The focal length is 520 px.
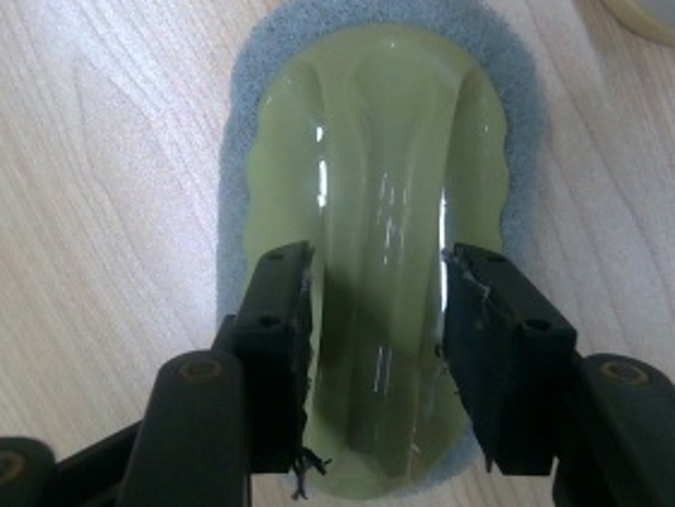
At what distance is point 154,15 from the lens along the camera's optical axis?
0.142 metres

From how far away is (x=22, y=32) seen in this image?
0.473 feet

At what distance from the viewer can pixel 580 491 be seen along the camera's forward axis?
67mm

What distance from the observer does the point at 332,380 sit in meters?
0.116

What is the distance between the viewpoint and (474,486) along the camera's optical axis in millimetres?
170

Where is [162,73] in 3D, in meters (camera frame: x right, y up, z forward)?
(-0.049, 0.050, 0.145)

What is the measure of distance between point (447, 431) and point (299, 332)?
0.207 ft

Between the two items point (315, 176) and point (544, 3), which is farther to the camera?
point (544, 3)

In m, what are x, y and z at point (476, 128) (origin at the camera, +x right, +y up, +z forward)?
(0.030, 0.027, 0.116)

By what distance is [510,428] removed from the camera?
7.6cm

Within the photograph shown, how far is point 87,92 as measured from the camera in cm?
14.7

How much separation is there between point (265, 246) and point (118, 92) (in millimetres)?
68

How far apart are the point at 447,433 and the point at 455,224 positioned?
2.03 inches

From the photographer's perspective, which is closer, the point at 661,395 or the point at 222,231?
the point at 661,395

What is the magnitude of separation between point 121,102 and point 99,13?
24 mm

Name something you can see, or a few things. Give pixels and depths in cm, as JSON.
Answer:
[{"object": "scrubbing sponge", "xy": [380, 130], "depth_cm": 10.7}]

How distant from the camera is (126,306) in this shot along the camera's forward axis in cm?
16.0

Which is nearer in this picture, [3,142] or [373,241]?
[373,241]
